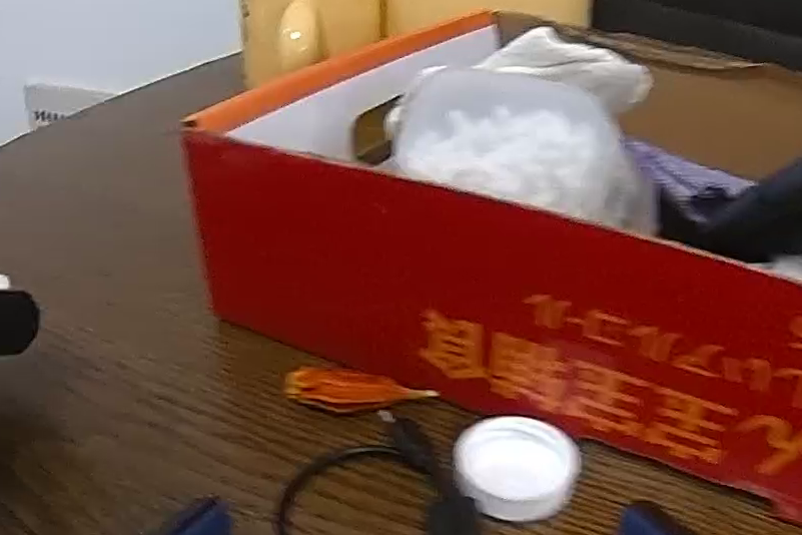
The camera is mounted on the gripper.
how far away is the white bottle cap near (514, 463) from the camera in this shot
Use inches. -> Close to 7.3 in.
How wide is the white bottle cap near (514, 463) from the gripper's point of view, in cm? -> Best guess: 3.1 cm.
